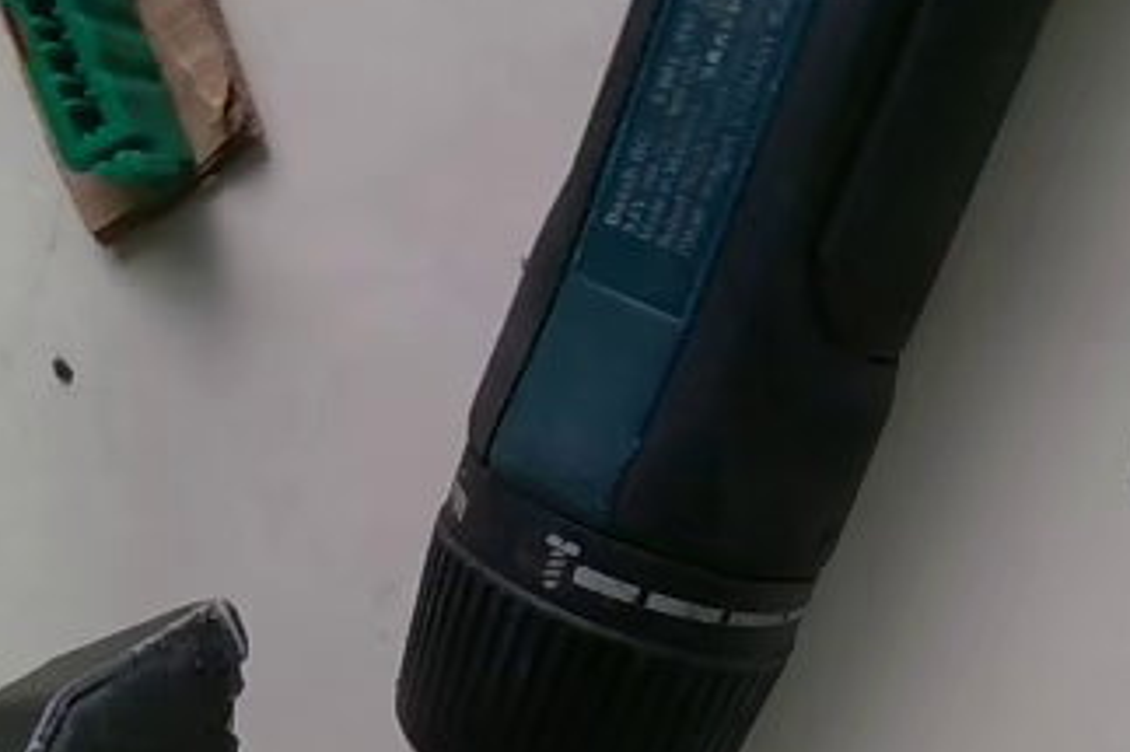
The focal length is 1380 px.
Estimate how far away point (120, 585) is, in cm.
17.0
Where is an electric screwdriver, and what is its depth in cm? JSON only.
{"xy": [820, 229], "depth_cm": 11.6}
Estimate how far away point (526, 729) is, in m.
0.128
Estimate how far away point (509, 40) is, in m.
0.146
